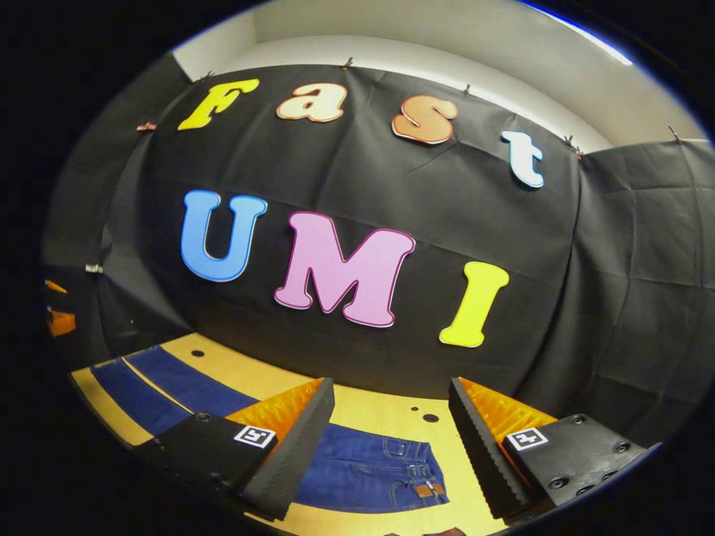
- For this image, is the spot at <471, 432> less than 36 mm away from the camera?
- No
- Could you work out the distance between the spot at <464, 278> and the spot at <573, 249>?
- 499 mm
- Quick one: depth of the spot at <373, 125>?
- 570 mm
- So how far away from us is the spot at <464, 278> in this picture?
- 617 mm
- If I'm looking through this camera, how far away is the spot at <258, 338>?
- 693 mm
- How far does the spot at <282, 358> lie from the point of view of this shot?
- 706 mm
